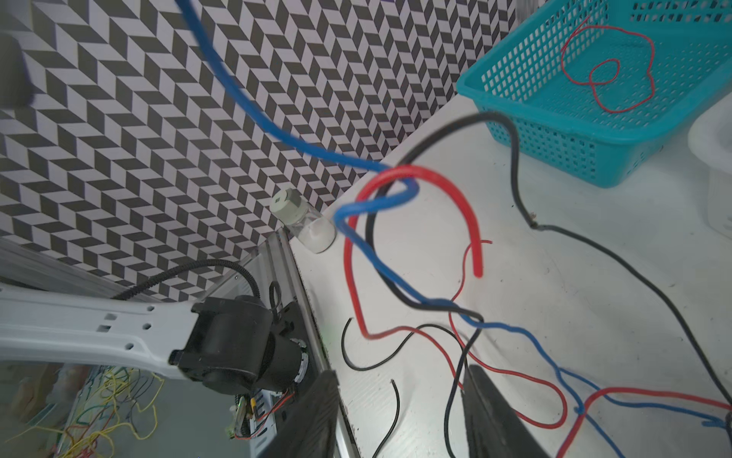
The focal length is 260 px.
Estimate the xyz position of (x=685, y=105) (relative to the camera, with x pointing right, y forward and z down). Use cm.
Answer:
(27.2, 22.9, -11.2)

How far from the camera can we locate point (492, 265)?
13.03 inches

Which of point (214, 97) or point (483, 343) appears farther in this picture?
point (214, 97)

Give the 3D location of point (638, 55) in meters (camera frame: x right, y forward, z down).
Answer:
(0.398, 0.397, -0.267)

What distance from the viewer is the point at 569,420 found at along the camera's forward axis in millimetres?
217

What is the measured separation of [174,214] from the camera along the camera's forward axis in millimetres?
496

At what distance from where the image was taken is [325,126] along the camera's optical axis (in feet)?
1.753

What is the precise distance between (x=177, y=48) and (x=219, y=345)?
41.9 centimetres

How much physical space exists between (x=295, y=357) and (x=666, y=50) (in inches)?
26.44

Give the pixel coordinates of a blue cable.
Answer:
(376, 202)

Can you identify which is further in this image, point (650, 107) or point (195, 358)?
point (650, 107)

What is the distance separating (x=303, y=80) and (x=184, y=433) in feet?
1.952

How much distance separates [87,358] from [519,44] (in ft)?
2.097

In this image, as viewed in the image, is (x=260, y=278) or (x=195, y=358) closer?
(x=195, y=358)

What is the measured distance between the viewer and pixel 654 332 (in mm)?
222

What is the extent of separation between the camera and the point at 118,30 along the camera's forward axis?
0.349 metres

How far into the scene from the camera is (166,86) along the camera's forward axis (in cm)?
39.9

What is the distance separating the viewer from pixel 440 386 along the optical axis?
28.1cm
